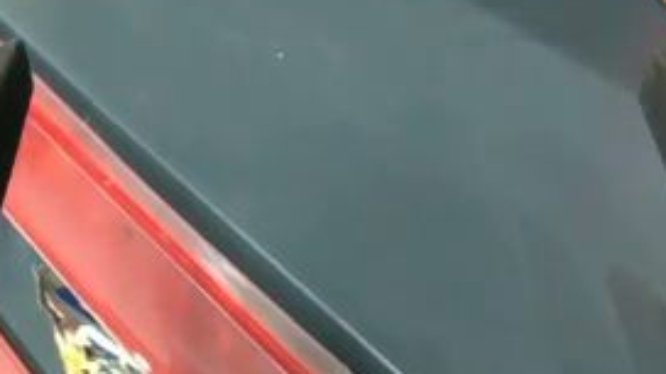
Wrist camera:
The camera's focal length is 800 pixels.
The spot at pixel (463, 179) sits 20.9 cm from the camera.
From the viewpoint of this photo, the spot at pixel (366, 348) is 17.3 cm away.
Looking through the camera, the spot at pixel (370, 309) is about 18.0 cm away.
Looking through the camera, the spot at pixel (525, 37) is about 24.8 cm away.
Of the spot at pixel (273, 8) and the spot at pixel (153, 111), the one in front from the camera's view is the spot at pixel (153, 111).
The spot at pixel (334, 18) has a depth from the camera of 25.2 cm.
